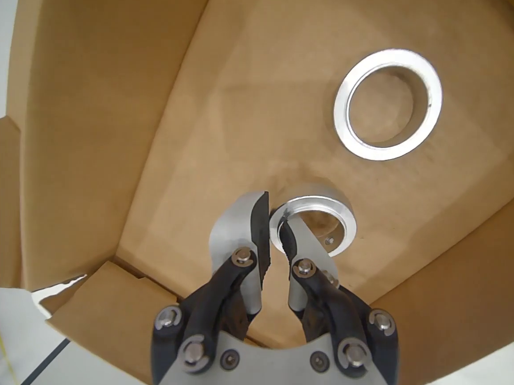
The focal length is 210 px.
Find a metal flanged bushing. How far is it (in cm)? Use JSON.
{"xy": [412, 67], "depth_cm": 9.0}
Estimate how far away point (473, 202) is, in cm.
11.9
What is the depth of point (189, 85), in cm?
12.1
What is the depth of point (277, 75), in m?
0.111
